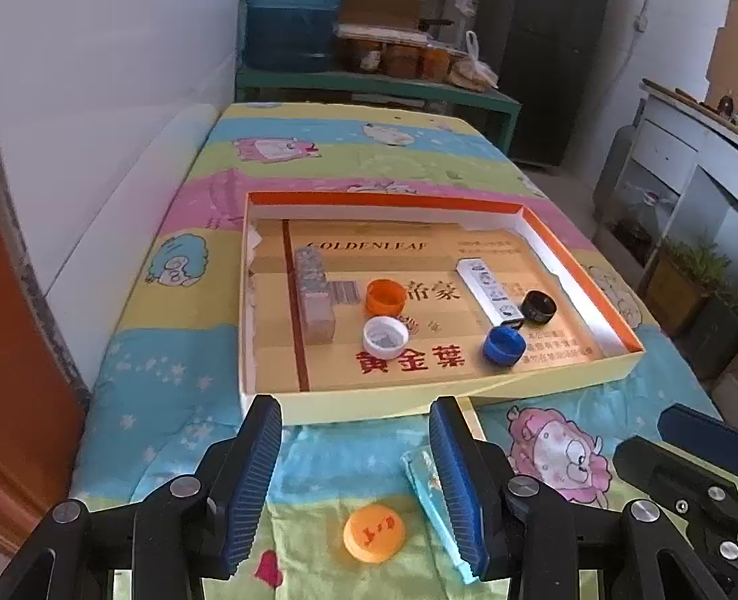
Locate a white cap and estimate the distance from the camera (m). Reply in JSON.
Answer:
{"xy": [386, 336], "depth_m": 0.293}

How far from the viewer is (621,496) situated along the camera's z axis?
0.215 meters

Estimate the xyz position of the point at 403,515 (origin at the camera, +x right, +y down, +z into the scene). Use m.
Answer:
(0.019, 0.113, 0.199)

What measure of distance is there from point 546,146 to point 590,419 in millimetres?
2305

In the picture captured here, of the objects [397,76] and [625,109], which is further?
[625,109]

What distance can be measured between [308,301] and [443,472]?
0.641ft

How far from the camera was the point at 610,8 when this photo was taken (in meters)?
1.677

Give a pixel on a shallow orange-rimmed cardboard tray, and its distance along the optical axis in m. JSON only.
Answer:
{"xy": [366, 410], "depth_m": 0.231}

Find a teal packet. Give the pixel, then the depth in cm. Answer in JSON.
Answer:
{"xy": [427, 484], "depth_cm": 20.5}

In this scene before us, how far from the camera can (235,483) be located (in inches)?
3.08

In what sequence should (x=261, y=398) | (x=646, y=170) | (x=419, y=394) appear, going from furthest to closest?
(x=646, y=170)
(x=419, y=394)
(x=261, y=398)

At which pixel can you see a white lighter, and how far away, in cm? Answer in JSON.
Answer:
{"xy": [487, 288], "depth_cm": 33.7}

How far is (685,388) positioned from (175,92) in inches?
24.09

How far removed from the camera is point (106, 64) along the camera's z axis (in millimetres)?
208

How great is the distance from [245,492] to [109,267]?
0.246 m

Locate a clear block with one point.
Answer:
(313, 295)

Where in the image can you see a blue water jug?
(294, 5)

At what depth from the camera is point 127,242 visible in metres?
0.293

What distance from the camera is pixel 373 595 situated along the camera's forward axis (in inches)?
6.46

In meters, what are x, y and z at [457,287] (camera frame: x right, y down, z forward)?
(0.075, -0.011, 0.350)

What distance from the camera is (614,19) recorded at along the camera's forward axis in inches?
66.39

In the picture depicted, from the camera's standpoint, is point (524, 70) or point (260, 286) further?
point (524, 70)

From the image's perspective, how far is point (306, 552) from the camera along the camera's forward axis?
6.93 inches
